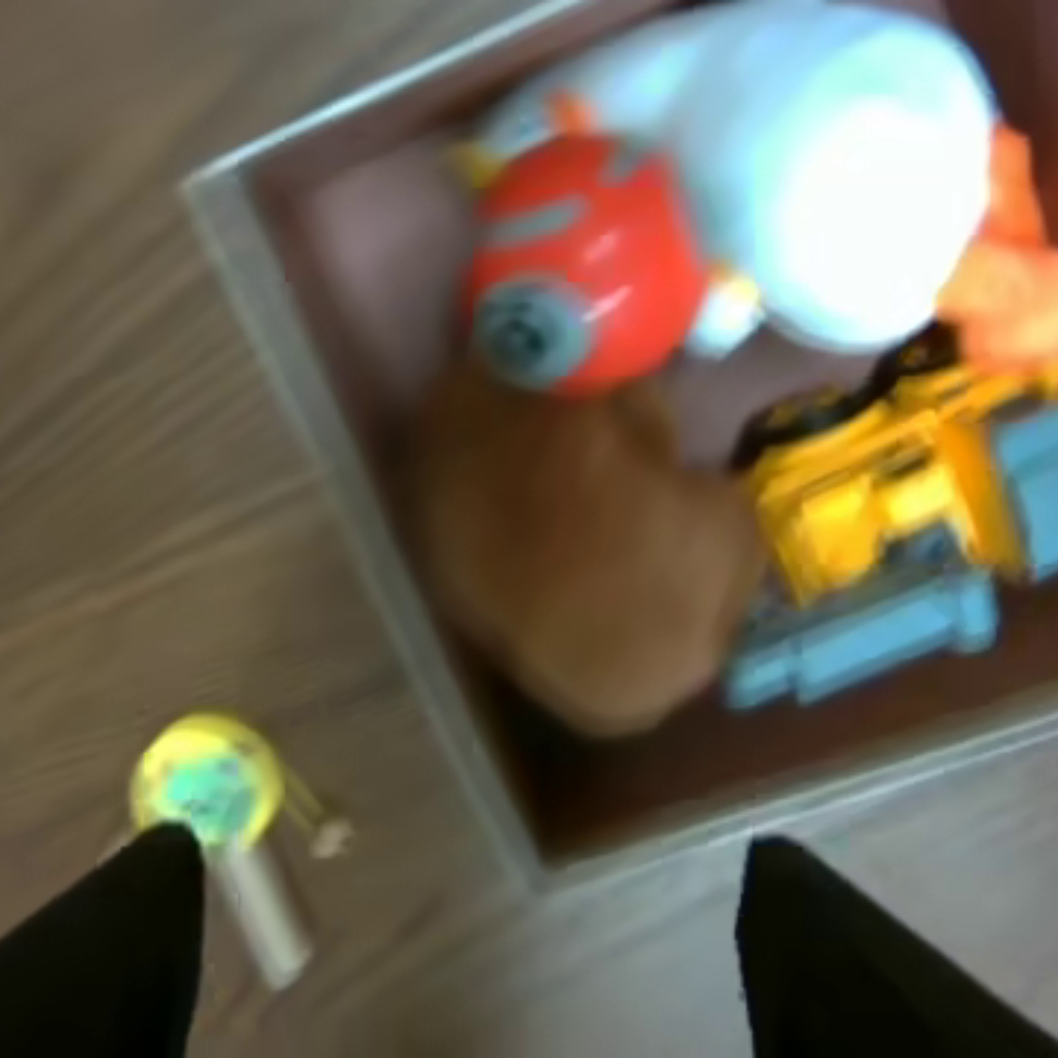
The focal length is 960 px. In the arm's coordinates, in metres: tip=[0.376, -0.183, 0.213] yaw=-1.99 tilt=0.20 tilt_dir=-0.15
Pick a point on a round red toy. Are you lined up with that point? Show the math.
Round red toy: pixel (577, 268)
Where the gripper would land: (507, 518)
Error right in the image: about 0.014 m
Error up in the image: about 0.058 m
Image right, in the arm's axes = (cos(yaw), sin(yaw)) = (cos(-1.99), sin(-1.99)) = (-0.407, -0.913)
Image up, in the arm's axes = (-sin(yaw), cos(yaw)) = (0.913, -0.407)
Move = error right * image right + error up * image up = 0.014 * (-0.407, -0.913) + 0.058 * (0.913, -0.407) = (0.047, -0.036) m
New position = tip + move = (0.376, -0.183) + (0.047, -0.036) = (0.423, -0.219) m
Length of the move = sqrt(0.047^2 + (-0.036)^2) = 0.059 m
Lined up (within 0.02 m)? 0.059 >= 0.02, so no
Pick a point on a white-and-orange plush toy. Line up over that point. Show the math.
White-and-orange plush toy: pixel (841, 160)
Where the gripper would land: (507, 518)
Error right in the image: about 0.070 m
Error up in the image: about 0.081 m
Image right, in the arm's axes = (cos(yaw), sin(yaw)) = (cos(-1.99), sin(-1.99)) = (-0.407, -0.913)
Image up, in the arm's axes = (-sin(yaw), cos(yaw)) = (0.913, -0.407)
Move = error right * image right + error up * image up = 0.070 * (-0.407, -0.913) + 0.081 * (0.913, -0.407) = (0.045, -0.097) m
New position = tip + move = (0.376, -0.183) + (0.045, -0.097) = (0.421, -0.280) m
Length of the move = sqrt(0.045^2 + (-0.097)^2) = 0.107 m
Lined up to begin with (within 0.02 m)? 0.107 >= 0.02, so no
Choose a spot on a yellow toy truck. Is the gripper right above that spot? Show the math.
Yellow toy truck: pixel (930, 512)
Where the gripper would land: (507, 518)
Error right in the image: about 0.103 m
Error up in the image: about 0.001 m
Image right, in the arm's axes = (cos(yaw), sin(yaw)) = (cos(-1.99), sin(-1.99)) = (-0.407, -0.913)
Image up, in the arm's axes = (-sin(yaw), cos(yaw)) = (0.913, -0.407)
Move = error right * image right + error up * image up = 0.103 * (-0.407, -0.913) + 0.001 * (0.913, -0.407) = (-0.041, -0.094) m
New position = tip + move = (0.376, -0.183) + (-0.041, -0.094) = (0.335, -0.277) m
Length of the move = sqrt((-0.041)^2 + (-0.094)^2) = 0.103 m
Lined up (within 0.02 m)? 0.103 >= 0.02, so no
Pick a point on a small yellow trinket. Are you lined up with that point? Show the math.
Small yellow trinket: pixel (213, 794)
Where the gripper would land: (507, 518)
Error right in the image: about -0.104 m
Error up in the image: about -0.122 m
Image right, in the arm's axes = (cos(yaw), sin(yaw)) = (cos(-1.99), sin(-1.99)) = (-0.407, -0.913)
Image up, in the arm's axes = (-sin(yaw), cos(yaw)) = (0.913, -0.407)
Move = error right * image right + error up * image up = -0.104 * (-0.407, -0.913) + (-0.122) * (0.913, -0.407) = (-0.069, 0.145) m
New position = tip + move = (0.376, -0.183) + (-0.069, 0.145) = (0.307, -0.038) m
Length of the move = sqrt((-0.069)^2 + 0.145^2) = 0.161 m
Lined up (within 0.02 m)? 0.161 >= 0.02, so no
